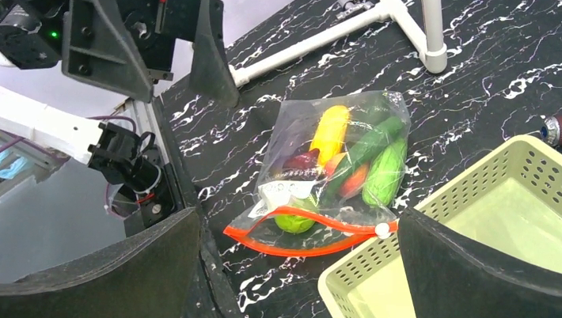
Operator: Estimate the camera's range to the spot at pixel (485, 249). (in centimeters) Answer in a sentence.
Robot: The spot at pixel (485, 249) is at a depth of 9.1 cm.
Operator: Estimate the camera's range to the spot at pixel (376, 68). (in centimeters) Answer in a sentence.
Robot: The spot at pixel (376, 68) is at a depth of 63.1 cm.
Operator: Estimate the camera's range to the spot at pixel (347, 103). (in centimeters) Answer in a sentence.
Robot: The spot at pixel (347, 103) is at a depth of 49.9 cm.
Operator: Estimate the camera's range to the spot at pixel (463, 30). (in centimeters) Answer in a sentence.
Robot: The spot at pixel (463, 30) is at a depth of 59.6 cm.
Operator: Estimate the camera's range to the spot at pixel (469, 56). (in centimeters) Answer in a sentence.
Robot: The spot at pixel (469, 56) is at a depth of 56.0 cm.
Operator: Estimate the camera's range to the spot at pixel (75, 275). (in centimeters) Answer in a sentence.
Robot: The spot at pixel (75, 275) is at a depth of 7.7 cm.
